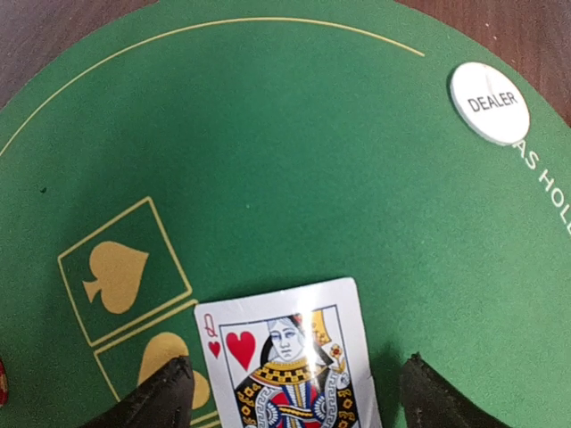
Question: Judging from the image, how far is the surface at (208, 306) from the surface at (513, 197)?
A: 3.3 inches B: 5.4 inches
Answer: B: 5.4 inches

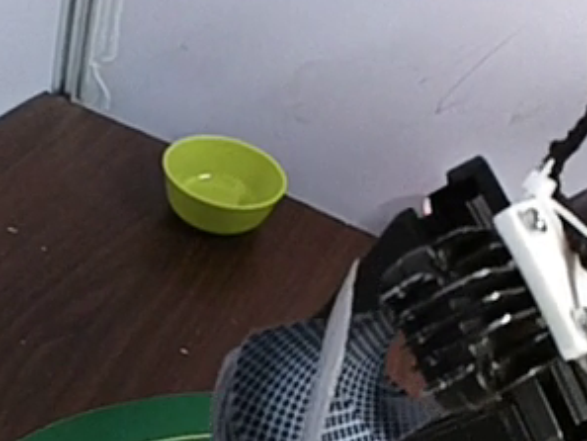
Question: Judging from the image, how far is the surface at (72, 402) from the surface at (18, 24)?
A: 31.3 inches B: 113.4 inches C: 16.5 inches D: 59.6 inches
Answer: C: 16.5 inches

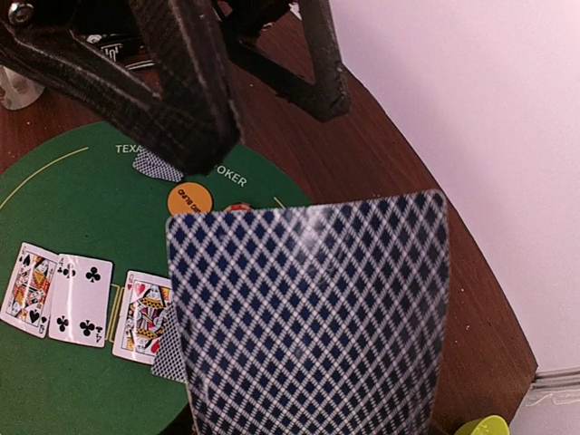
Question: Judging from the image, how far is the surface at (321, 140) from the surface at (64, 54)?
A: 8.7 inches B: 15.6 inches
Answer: B: 15.6 inches

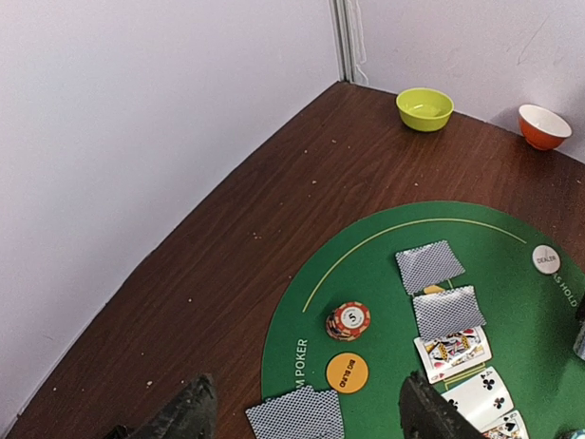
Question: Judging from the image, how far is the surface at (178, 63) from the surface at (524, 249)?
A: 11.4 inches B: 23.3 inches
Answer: B: 23.3 inches

